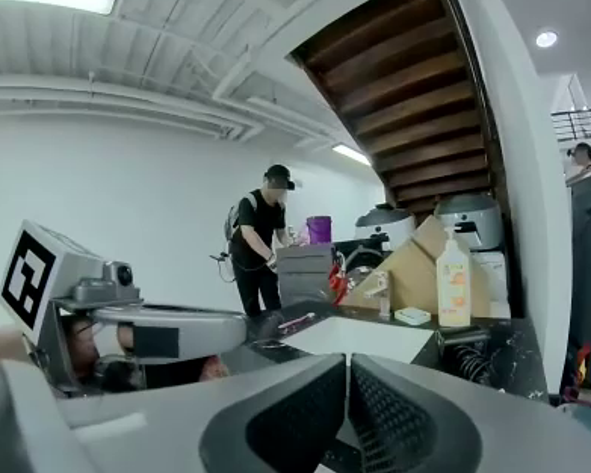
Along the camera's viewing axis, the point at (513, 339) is thirty-eight centimetres out.
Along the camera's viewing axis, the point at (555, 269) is forty-nine centimetres out.
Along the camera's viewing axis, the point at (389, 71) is one hundred fifty-nine centimetres out.
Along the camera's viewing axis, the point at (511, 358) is thirty-one centimetres out.
